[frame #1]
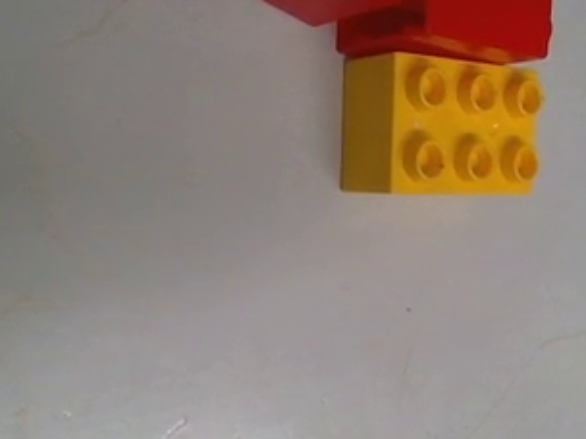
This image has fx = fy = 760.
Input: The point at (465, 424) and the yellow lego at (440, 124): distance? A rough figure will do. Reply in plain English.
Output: The estimated distance from the yellow lego at (440, 124) to the point at (465, 424) is 9 cm.
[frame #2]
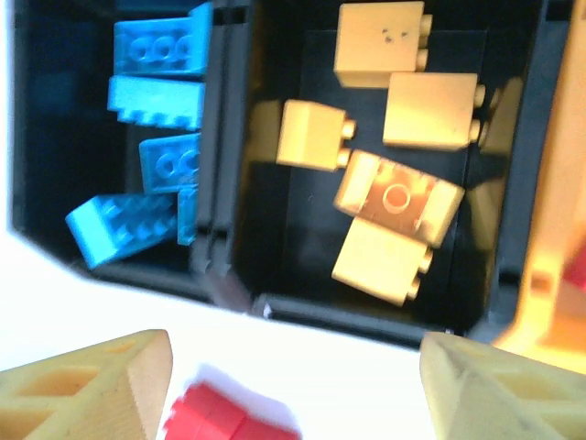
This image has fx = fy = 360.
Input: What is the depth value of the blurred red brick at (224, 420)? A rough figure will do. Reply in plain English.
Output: The blurred red brick at (224, 420) is at a depth of 23 cm.
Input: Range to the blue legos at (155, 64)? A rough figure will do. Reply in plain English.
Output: Seen from the camera, the blue legos at (155, 64) lies at a depth of 22 cm.
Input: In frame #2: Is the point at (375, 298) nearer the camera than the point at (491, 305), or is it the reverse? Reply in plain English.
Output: In the comparison between the point at (375, 298) and the point at (491, 305), the closer to the camera is the point at (491, 305).
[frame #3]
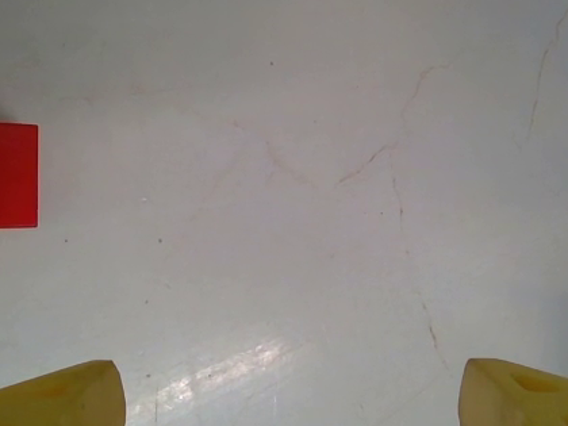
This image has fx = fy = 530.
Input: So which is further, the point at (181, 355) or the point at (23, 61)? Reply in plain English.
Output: When the point at (181, 355) and the point at (23, 61) are compared by camera distance, the farther is the point at (181, 355).
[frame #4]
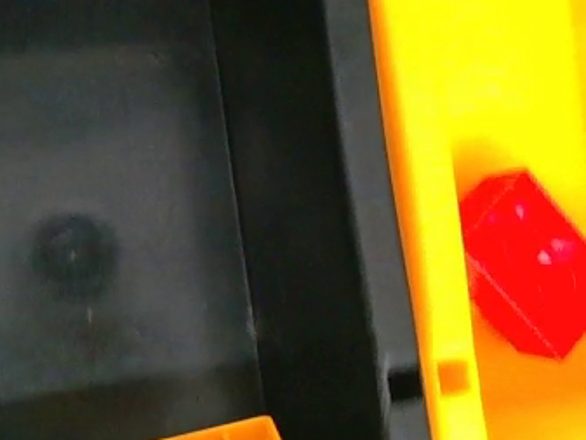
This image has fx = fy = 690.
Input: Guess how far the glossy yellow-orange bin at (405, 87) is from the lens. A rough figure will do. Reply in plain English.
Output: The glossy yellow-orange bin at (405, 87) has a depth from the camera of 13 cm.
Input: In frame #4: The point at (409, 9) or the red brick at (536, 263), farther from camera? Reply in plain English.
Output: Of the pair the point at (409, 9) and the red brick at (536, 263), the one farther out is the red brick at (536, 263).
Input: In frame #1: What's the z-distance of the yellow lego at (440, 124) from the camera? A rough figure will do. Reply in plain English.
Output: The distance from the camera to the yellow lego at (440, 124) is 18 cm.
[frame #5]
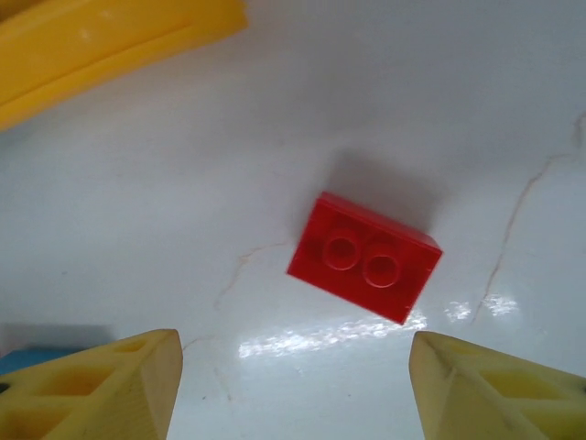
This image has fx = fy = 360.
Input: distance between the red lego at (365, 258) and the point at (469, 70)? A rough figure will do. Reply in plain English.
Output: As the crow flies, the red lego at (365, 258) to the point at (469, 70) is 8 cm.
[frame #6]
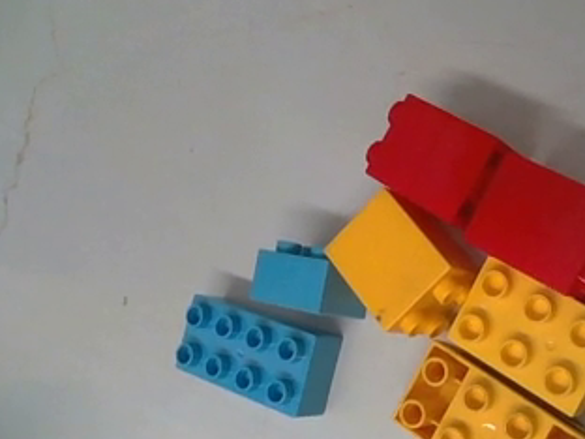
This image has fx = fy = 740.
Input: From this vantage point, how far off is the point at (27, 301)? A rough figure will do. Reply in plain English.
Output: The camera depth at the point at (27, 301) is 40 cm.
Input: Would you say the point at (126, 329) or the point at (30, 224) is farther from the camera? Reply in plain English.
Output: Measured from the camera, the farther of the point at (126, 329) and the point at (30, 224) is the point at (30, 224).
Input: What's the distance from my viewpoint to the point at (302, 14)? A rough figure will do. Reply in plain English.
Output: From where the picture was taken, the point at (302, 14) is about 32 cm away.
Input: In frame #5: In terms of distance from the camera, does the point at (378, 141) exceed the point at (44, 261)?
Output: no
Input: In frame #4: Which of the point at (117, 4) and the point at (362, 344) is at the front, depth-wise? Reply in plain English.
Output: Measured from the camera, the closer of the point at (117, 4) and the point at (362, 344) is the point at (362, 344).
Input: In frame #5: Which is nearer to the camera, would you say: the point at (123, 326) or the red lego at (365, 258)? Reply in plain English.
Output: Depth-wise, of the point at (123, 326) and the red lego at (365, 258), the nearer is the red lego at (365, 258).
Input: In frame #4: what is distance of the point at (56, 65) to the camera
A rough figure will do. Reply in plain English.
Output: The estimated depth of the point at (56, 65) from the camera is 19 cm.
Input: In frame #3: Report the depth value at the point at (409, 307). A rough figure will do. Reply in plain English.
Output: The point at (409, 307) lies at roughly 29 cm from the camera.
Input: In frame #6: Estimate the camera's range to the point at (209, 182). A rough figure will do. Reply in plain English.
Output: Measured from the camera, the point at (209, 182) is 34 cm away.
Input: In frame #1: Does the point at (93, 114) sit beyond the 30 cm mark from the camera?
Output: no
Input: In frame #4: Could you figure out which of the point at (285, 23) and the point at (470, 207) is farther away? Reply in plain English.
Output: When the point at (285, 23) and the point at (470, 207) are compared by camera distance, the farther is the point at (470, 207).
